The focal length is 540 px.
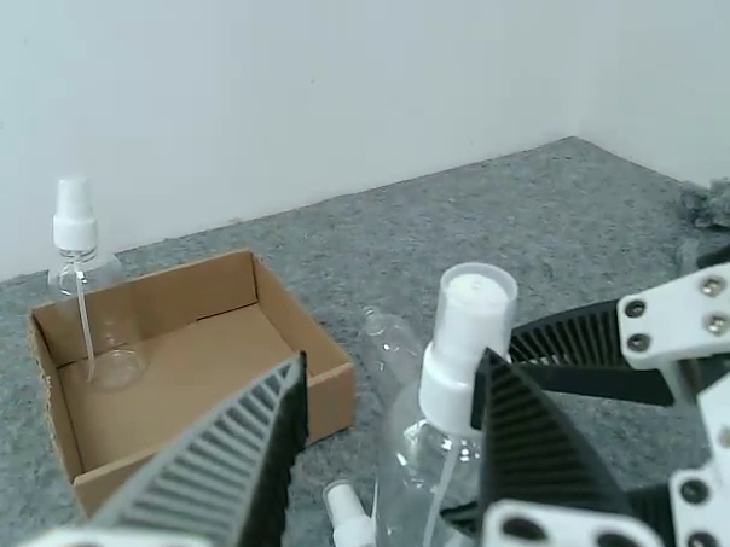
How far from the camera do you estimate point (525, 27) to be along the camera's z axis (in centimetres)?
68.0

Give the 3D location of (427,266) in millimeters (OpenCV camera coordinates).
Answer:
(63, -7, 548)

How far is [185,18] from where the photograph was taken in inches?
19.04

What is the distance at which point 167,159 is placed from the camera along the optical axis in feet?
1.773

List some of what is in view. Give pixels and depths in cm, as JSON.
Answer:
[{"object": "cardboard box", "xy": [161, 298], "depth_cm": 42.6}]

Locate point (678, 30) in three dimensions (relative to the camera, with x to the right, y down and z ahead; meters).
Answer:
(0.380, -0.294, 0.662)

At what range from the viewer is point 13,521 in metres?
0.321

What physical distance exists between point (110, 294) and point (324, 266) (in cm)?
21.0

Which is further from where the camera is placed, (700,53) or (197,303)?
(700,53)

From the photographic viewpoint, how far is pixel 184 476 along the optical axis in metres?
0.084

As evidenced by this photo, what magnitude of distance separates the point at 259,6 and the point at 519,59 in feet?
1.161

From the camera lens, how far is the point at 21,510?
12.86 inches

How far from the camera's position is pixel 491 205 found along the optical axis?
2.102ft

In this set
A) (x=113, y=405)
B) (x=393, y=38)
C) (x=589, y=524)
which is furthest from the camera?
(x=393, y=38)

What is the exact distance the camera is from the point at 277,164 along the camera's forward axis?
606mm

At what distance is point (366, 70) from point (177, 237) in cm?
27.5

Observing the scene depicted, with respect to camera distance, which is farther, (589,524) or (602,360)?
(602,360)

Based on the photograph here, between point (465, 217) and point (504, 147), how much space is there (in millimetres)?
206
